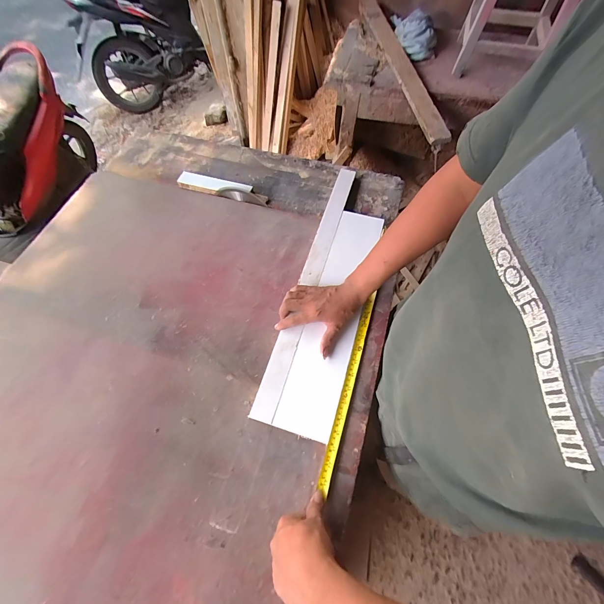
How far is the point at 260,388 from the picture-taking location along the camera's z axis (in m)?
0.55

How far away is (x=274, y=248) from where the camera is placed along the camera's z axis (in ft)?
2.36

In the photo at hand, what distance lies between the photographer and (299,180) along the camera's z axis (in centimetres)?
81.8

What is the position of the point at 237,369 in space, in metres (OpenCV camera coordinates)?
(-0.123, 0.129, 0.590)

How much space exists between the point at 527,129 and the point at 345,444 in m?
0.47

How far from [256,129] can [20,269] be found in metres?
1.51

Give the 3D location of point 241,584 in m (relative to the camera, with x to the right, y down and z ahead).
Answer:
(-0.087, 0.405, 0.445)

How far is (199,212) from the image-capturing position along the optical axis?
79.0 cm

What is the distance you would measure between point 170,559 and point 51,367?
1.381ft

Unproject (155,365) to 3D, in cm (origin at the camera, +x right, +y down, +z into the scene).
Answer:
(-28.2, 12.2, 59.7)

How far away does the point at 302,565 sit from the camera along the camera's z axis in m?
0.33

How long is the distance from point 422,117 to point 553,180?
1130 mm

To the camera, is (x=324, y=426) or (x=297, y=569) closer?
(x=297, y=569)

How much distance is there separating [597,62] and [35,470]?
33.55 inches

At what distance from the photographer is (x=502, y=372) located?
243 mm

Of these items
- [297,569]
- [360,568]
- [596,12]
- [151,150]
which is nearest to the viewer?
[596,12]

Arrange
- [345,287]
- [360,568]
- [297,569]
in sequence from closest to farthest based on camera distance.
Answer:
[297,569] → [345,287] → [360,568]

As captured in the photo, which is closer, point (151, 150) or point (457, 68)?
point (151, 150)

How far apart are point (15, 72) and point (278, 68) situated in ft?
5.08

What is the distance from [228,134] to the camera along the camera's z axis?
7.636 feet

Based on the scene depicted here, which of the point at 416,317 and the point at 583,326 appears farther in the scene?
the point at 416,317

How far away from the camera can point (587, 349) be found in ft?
0.58

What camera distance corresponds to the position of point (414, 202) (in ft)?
1.53
